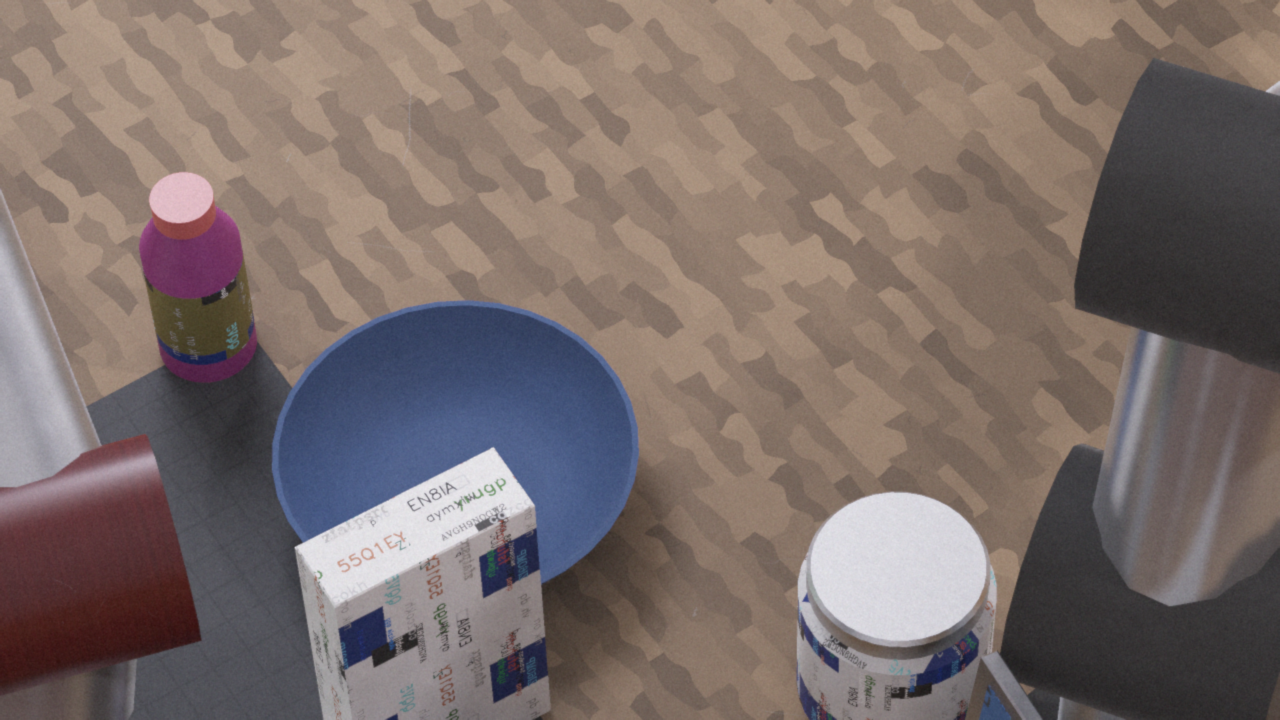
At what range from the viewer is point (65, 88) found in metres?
2.145

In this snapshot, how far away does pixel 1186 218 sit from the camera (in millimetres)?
1563

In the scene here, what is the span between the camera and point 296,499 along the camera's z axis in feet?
6.421

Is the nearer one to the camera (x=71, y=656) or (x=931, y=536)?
(x=71, y=656)

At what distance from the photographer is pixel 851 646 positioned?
1.831 meters

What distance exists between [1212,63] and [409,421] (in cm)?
46.3

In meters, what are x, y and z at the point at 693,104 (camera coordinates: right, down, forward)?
(0.027, -0.131, 2.130)

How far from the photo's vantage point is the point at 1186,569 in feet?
5.469

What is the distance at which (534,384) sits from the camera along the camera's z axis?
6.596ft

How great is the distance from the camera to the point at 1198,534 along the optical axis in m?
1.655

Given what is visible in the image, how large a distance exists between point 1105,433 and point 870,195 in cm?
18.3

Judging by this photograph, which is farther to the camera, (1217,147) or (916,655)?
(916,655)

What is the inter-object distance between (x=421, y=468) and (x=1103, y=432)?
33.0cm

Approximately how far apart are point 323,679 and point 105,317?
295 mm

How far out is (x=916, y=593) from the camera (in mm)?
1833

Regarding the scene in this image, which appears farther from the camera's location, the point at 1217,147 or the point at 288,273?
the point at 288,273

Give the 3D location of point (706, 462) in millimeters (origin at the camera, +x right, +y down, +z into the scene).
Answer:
(32, 49, 2001)
